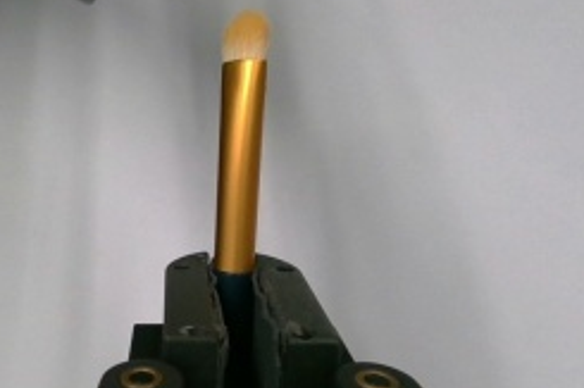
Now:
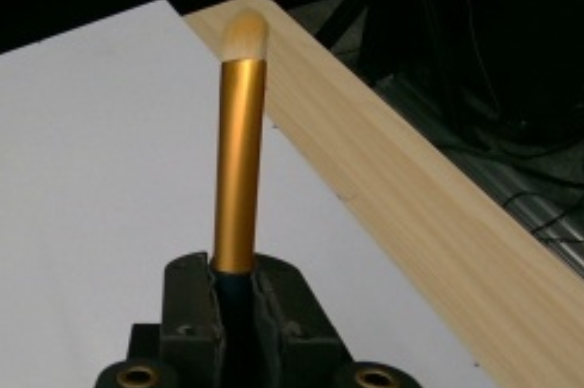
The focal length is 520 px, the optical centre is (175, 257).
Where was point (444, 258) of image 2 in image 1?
out of view
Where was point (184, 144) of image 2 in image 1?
out of view
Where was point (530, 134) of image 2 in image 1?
out of view
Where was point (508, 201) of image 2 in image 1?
out of view
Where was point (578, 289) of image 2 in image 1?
out of view
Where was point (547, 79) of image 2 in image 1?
out of view
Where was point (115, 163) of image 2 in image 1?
out of view
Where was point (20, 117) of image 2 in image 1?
out of view
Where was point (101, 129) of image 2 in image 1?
out of view
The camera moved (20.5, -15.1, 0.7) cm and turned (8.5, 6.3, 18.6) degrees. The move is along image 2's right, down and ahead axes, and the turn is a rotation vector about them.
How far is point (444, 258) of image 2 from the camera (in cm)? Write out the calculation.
Same point in image 1: out of view, so can't triangulate
Depth by eye: about 32.5 cm
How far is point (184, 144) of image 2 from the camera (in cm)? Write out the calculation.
Same point in image 1: out of view, so can't triangulate
Depth by eye: about 36.9 cm
